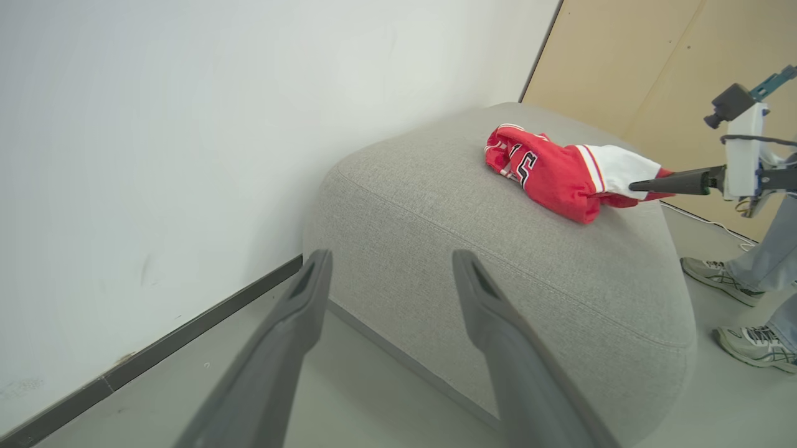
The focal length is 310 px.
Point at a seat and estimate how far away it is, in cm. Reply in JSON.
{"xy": [467, 218], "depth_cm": 39.9}
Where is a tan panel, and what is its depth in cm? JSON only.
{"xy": [653, 61], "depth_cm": 143.2}
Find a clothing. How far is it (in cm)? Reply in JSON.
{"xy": [554, 174], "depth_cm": 41.3}
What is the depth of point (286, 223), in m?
0.629
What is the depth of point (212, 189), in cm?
44.1
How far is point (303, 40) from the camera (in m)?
0.436
